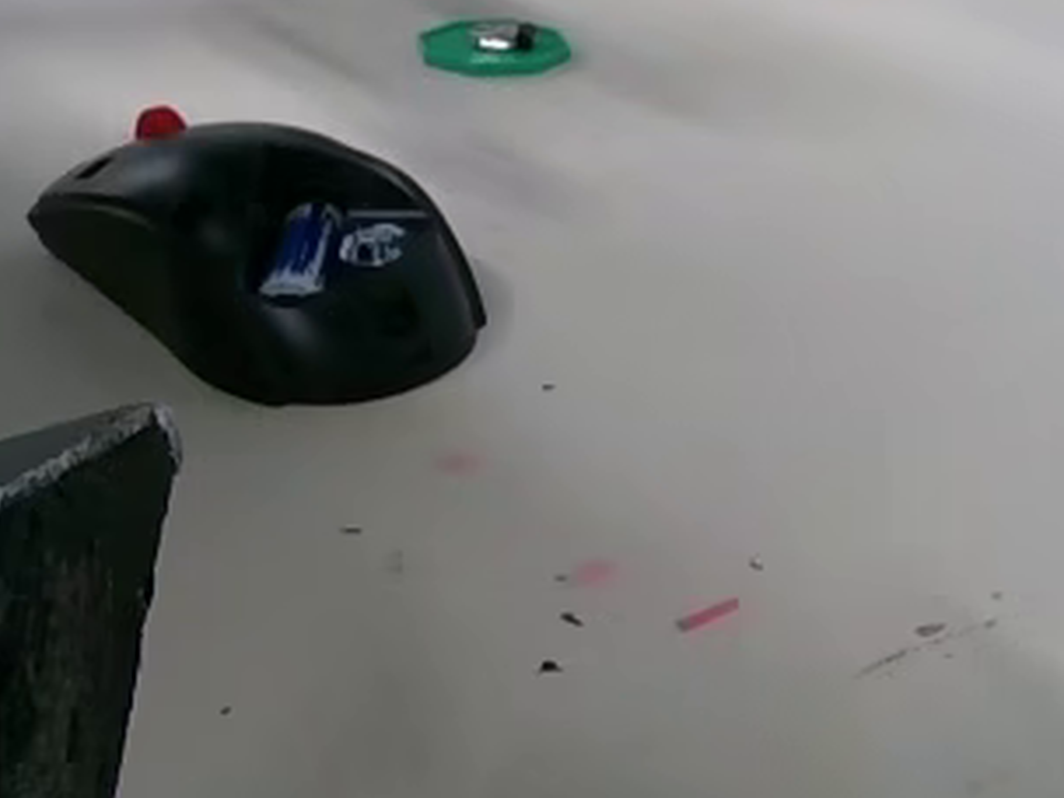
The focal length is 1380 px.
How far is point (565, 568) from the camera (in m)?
0.212
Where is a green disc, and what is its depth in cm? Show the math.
Location: (470, 47)
Endpoints: (421, 47), (568, 47)
Span in pixels = 568 - 421 = 147 px
True span ~ 4.7 cm
Distance from the camera = focal length * true span / span in pixels = 1380 * 4.7 / 147 = 44.1 cm
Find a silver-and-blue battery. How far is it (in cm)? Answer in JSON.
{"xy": [316, 229], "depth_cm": 26.1}
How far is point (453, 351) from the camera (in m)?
0.265
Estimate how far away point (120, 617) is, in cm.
9.1
